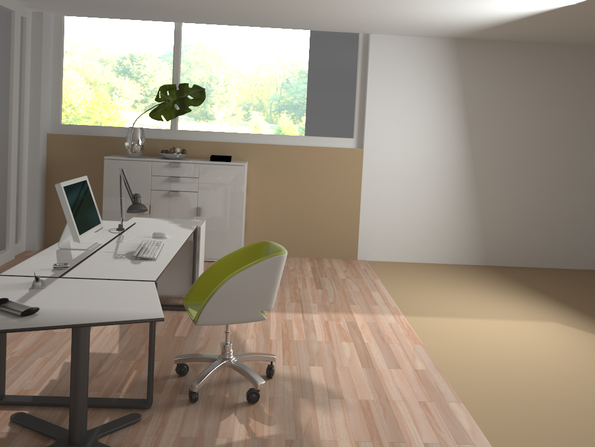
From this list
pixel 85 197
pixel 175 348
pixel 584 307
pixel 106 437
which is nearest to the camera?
pixel 106 437

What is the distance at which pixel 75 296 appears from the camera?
2619 mm

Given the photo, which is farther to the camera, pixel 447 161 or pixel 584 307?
pixel 447 161

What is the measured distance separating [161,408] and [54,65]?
458 centimetres

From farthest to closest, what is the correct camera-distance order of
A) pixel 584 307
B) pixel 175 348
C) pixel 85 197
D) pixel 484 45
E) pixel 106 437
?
1. pixel 484 45
2. pixel 584 307
3. pixel 175 348
4. pixel 85 197
5. pixel 106 437

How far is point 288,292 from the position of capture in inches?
204

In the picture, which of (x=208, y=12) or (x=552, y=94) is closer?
(x=208, y=12)

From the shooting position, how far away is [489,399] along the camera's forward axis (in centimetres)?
338

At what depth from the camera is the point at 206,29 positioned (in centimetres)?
611

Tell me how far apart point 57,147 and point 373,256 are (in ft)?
12.6

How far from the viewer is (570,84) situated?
629 cm

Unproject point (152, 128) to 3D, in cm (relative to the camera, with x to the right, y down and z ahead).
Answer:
(-168, -110, 628)

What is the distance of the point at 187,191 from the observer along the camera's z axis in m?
5.99

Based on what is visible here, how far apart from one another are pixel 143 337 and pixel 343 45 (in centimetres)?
396

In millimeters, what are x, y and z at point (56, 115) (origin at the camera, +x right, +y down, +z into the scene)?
(-2767, -1227, 6198)

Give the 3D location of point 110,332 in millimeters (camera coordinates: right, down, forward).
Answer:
(-1332, 765, 4051)

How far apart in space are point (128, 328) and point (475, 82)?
15.0 feet

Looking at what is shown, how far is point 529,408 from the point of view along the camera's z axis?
3293 millimetres

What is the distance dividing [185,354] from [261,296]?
2.10ft

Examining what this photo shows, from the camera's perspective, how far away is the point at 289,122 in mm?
6341

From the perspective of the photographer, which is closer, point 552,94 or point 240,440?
point 240,440

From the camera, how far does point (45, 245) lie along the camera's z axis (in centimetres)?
638

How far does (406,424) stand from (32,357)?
2314 mm
